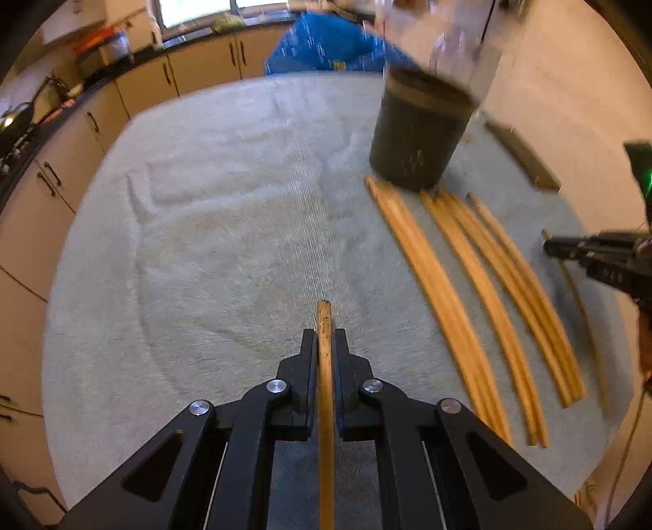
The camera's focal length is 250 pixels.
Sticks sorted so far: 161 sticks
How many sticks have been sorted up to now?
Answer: So far, 161 sticks have been sorted.
How far is the point at (x=303, y=376) from me, looking through this camera? Answer in millimetres.
Answer: ~87 mm
what depth is the point at (x=469, y=125) at
Answer in millimetres.
Answer: ~314 mm
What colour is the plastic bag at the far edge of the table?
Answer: The plastic bag is blue.
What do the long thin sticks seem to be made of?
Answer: They seem to be made of wood or bamboo.
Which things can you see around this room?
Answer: I can see a cloth-covered round table, several long thin sticks, a dark cup, a blue plastic bag, kitchen cabinets and black gripper jaws.
